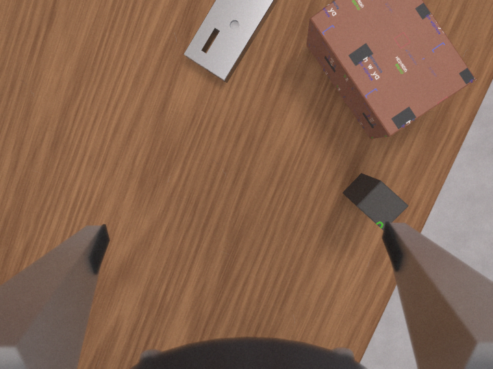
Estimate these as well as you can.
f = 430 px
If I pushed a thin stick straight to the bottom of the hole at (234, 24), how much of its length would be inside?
3 mm

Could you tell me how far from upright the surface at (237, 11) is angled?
90 deg

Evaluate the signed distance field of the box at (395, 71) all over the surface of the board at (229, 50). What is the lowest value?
40 mm

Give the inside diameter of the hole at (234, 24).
8 mm

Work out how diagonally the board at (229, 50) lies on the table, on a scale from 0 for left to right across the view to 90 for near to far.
57 deg

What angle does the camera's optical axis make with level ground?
82 deg

